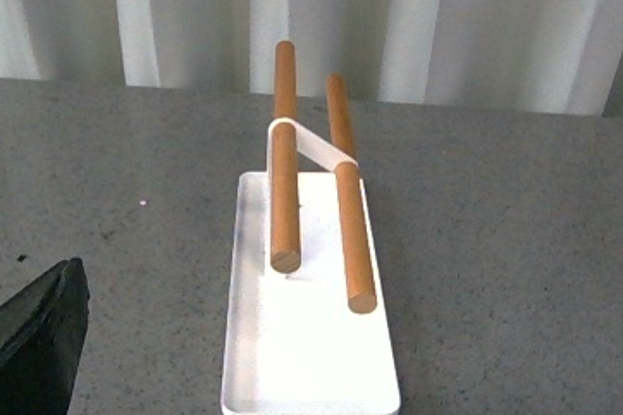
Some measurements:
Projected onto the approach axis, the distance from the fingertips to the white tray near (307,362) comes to 231 millimeters.
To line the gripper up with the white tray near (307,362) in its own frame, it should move 2 millimeters to the left and 268 millimeters down.
